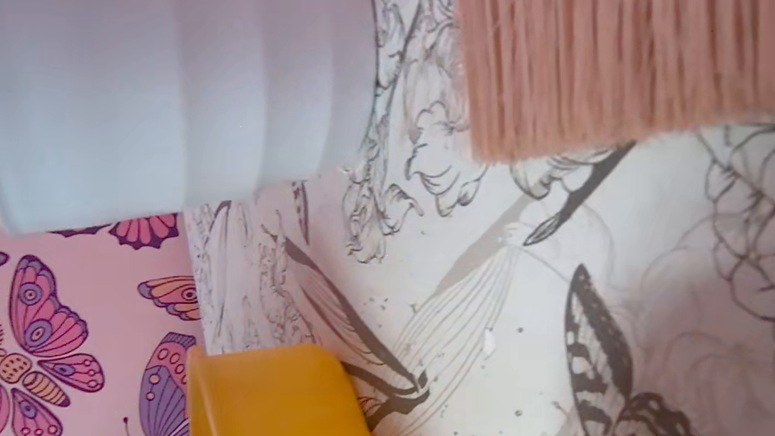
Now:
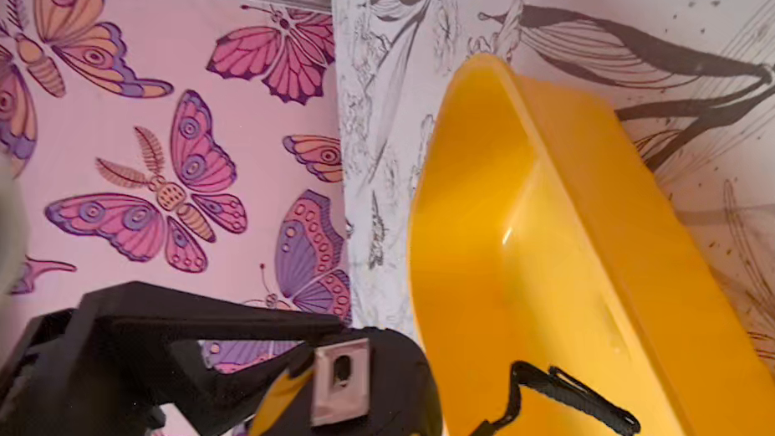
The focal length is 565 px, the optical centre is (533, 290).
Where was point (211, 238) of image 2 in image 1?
[65, 402]
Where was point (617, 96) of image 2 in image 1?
[345, 351]
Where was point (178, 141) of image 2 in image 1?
[18, 309]
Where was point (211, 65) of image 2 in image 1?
hidden
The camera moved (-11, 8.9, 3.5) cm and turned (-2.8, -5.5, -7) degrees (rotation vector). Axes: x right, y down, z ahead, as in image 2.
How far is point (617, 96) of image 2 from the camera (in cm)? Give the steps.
In image 1: (345, 351)
Lens distortion: small, but non-square pixels can throw off triangulation
Estimated depth ≈ 26.4 cm
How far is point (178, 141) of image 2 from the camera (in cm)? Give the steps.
In image 1: (18, 309)
Lens distortion: small, but non-square pixels can throw off triangulation
Estimated depth ≈ 71.2 cm
